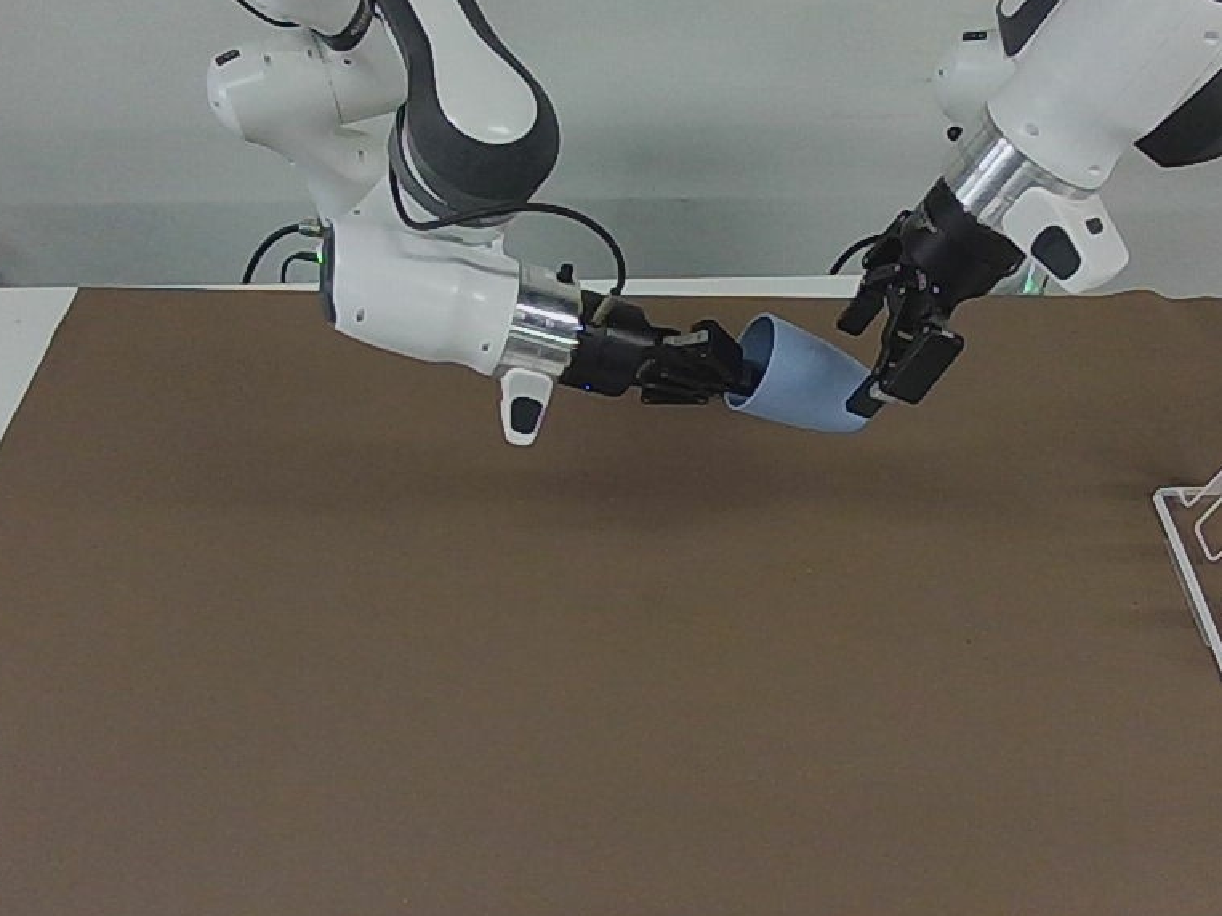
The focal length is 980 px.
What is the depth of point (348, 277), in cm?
65.7
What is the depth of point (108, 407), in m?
1.117
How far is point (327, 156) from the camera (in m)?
1.151
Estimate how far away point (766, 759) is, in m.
0.897
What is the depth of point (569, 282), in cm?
72.1
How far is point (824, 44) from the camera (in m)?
1.645
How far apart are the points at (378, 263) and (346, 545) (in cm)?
44.1
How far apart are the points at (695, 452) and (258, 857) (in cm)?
58.1
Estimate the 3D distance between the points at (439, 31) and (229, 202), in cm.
142.3
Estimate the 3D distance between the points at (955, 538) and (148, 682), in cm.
81.2
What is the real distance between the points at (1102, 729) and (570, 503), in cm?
56.6
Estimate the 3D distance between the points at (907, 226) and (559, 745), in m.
0.542
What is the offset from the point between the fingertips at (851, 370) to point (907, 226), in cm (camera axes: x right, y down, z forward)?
2.0, -8.6, -9.3
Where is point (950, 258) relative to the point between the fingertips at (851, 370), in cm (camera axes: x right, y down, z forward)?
4.2, -5.8, -11.9
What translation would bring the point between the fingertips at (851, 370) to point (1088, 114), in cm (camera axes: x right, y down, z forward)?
9.4, -11.9, -20.4
